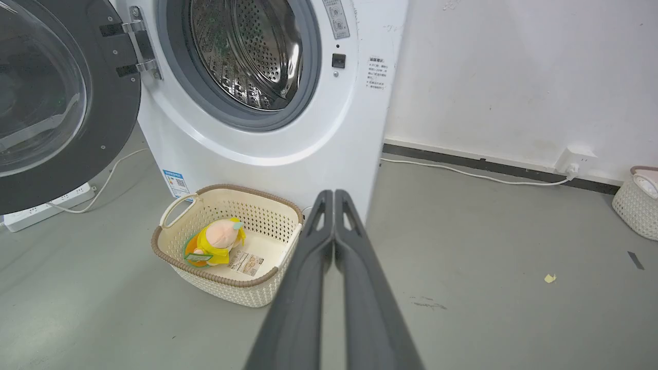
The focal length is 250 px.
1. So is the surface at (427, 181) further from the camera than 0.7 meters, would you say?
yes
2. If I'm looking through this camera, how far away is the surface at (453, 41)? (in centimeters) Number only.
78.8
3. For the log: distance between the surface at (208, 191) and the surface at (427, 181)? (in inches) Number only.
29.7
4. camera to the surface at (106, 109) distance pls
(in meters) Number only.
0.484
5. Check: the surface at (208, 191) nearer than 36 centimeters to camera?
no
